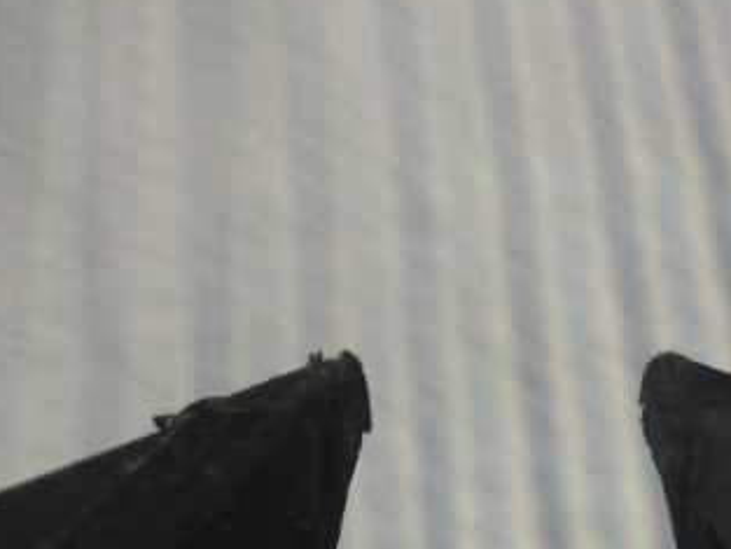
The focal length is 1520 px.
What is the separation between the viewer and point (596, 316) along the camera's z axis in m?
0.390

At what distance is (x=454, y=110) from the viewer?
430mm

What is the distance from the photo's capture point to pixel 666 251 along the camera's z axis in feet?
1.307

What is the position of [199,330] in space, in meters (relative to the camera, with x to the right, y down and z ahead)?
(-0.043, 0.015, 0.399)

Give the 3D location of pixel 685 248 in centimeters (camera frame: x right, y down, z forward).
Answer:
(8.5, -0.7, 39.8)

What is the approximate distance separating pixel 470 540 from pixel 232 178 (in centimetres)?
12.6

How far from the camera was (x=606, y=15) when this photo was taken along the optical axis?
443 millimetres

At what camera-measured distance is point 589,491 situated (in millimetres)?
365

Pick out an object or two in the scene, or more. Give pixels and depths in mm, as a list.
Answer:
- towel (398, 167): 421 mm

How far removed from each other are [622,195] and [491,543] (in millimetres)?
107

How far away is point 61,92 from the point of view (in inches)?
17.56

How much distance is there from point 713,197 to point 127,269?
0.158 m

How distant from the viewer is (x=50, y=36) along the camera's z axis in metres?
0.458

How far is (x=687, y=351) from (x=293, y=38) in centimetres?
15.1

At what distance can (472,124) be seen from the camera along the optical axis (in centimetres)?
42.7
